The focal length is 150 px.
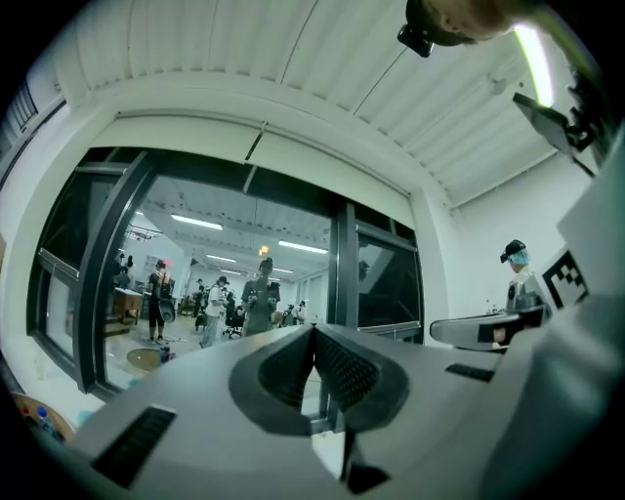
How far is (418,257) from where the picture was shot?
1330mm

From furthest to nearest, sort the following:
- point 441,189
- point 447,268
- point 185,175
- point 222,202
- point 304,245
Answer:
point 304,245, point 222,202, point 441,189, point 447,268, point 185,175

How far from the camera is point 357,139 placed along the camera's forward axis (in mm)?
1051

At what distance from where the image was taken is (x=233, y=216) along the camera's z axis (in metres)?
2.908

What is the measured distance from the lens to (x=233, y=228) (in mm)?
3073

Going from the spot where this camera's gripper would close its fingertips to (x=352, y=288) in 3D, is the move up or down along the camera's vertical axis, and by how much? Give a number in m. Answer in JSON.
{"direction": "down", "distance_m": 0.176}

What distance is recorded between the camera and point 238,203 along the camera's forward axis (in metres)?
2.482

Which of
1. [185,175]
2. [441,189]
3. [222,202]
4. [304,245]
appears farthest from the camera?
[304,245]

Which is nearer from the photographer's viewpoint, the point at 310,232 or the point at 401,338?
the point at 401,338

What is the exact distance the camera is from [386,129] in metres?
1.126

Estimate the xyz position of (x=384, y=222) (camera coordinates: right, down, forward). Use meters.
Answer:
(0.682, -0.291, 1.303)

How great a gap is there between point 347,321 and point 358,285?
0.817ft

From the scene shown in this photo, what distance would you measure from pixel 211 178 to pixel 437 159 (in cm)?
238.5

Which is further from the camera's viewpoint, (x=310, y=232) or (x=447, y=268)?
(x=310, y=232)

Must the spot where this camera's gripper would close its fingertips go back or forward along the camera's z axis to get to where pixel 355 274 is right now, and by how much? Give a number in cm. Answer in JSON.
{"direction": "forward", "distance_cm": 83.9}

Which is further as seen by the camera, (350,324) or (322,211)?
(322,211)

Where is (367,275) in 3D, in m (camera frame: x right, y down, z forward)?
(0.410, 0.173, 1.050)

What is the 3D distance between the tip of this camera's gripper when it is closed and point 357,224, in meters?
1.084

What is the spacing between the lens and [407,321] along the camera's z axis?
1.097 m

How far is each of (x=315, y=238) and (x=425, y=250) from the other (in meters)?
2.642

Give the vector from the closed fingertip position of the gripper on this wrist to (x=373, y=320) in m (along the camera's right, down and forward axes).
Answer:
(0.429, 0.436, 0.846)

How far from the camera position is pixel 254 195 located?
1111 mm

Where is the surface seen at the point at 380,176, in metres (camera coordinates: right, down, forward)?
(0.701, -0.791, 1.343)

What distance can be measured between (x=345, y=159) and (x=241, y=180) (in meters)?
0.929

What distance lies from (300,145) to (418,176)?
4.420ft

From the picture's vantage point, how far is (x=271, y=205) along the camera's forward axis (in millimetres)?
2524

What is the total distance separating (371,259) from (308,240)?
8.650 feet
